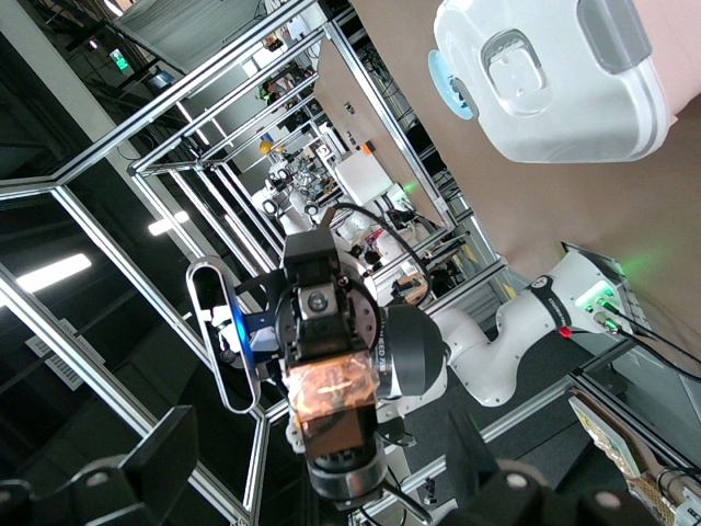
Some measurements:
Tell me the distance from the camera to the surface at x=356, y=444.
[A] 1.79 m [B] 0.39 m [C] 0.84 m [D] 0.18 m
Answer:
D
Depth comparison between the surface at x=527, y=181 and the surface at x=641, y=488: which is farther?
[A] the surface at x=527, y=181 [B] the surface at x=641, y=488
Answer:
B
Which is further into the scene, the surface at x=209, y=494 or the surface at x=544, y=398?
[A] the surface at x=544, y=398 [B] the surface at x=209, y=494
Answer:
A
